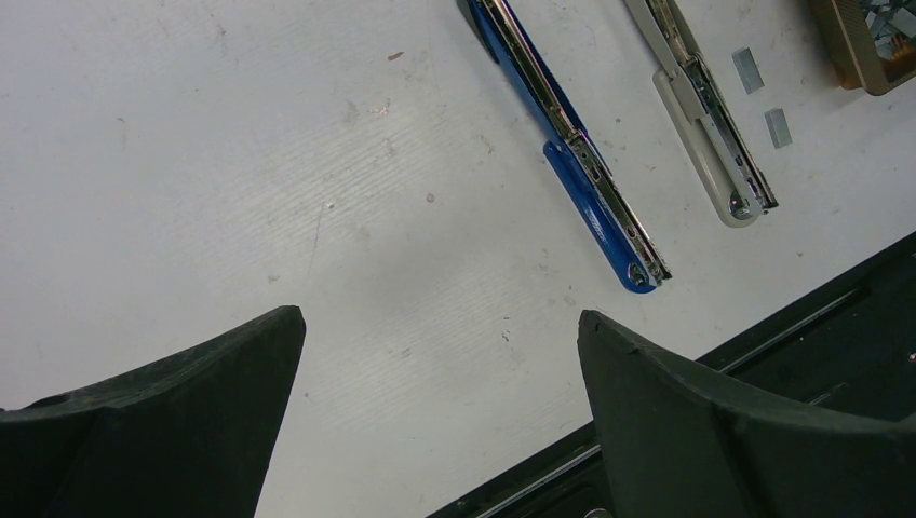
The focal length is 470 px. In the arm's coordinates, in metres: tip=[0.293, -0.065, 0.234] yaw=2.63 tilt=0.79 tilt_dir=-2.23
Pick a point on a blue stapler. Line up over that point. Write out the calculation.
Blue stapler: at (570, 151)
Where the gripper would land: (410, 254)
Error right in the image ≈ 0.120 m
Error up in the image ≈ 0.081 m
Image right, in the arm's axes = (cos(yaw), sin(yaw)) = (cos(2.63), sin(2.63)) = (-0.872, 0.490)
Image up, in the arm's axes = (-sin(yaw), cos(yaw)) = (-0.490, -0.872)
Move = error right × image right + error up × image up = 0.120 × (-0.872, 0.490) + 0.081 × (-0.490, -0.872) = (-0.144, -0.012) m
New position = tip + move = (0.293, -0.065) + (-0.144, -0.012) = (0.149, -0.077) m
Length of the move = √((-0.144)² + (-0.012)²) = 0.144 m
Lined up before moving (within 0.02 m)? 0.144 ≥ 0.02, so no
